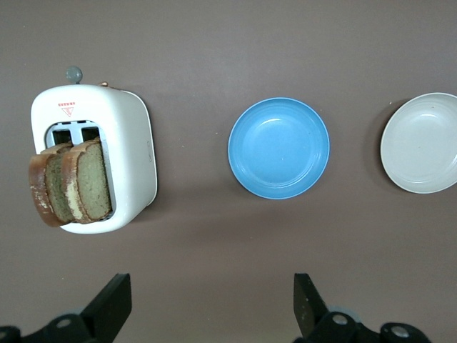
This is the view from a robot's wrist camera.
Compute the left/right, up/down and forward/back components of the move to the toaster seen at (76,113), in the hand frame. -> Left by 208 mm / up by 128 mm / forward by 236 mm.
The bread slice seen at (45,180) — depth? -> About 338 mm.
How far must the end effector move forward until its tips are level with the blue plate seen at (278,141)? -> About 399 mm.
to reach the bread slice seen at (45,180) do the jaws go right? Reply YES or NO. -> NO.
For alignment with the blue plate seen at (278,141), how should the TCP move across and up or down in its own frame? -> Right by 105 mm / up by 94 mm.
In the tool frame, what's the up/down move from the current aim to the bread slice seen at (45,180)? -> Up by 39 mm.
